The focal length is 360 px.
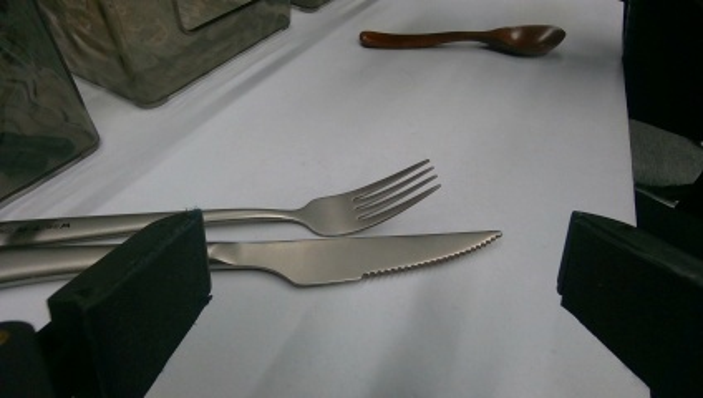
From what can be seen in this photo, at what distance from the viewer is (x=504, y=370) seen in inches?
5.24

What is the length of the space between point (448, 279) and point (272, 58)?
196 millimetres

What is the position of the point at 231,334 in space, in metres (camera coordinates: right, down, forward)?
(-0.044, 0.049, 0.130)

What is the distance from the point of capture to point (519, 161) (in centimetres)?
21.5

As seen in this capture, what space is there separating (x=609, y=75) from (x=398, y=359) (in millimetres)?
314

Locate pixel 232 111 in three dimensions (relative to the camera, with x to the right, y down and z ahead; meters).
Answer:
(-0.071, -0.052, 0.214)

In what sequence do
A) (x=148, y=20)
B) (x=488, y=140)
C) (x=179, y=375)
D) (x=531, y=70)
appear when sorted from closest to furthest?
(x=179, y=375), (x=148, y=20), (x=488, y=140), (x=531, y=70)

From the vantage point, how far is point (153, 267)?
0.06 metres

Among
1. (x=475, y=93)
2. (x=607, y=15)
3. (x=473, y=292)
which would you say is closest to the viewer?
(x=473, y=292)

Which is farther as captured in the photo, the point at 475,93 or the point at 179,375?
the point at 475,93

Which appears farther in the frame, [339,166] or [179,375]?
[339,166]

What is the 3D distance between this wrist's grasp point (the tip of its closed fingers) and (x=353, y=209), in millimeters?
61

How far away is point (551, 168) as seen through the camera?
0.21 m

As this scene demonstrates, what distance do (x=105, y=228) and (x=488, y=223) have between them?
0.17 meters

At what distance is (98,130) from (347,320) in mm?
166

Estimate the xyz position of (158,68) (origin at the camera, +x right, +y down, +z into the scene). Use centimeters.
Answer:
(-10.6, -7.2, 19.7)

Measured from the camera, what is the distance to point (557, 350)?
141 mm

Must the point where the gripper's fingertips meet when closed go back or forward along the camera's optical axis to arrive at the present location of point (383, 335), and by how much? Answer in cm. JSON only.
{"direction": "forward", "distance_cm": 2.3}

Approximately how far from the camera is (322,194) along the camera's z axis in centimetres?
18.0

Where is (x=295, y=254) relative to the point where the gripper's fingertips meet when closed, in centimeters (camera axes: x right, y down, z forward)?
(-3.3, 1.6, 4.0)

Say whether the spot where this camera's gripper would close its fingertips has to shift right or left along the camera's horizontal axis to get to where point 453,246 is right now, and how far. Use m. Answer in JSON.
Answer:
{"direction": "right", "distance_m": 0.037}

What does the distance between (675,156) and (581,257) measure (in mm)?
1600

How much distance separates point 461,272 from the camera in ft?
0.52

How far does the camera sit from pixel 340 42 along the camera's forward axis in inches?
11.26

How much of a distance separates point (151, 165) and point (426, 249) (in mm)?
140

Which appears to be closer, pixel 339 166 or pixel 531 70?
pixel 339 166

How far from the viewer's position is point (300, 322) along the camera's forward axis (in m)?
0.14
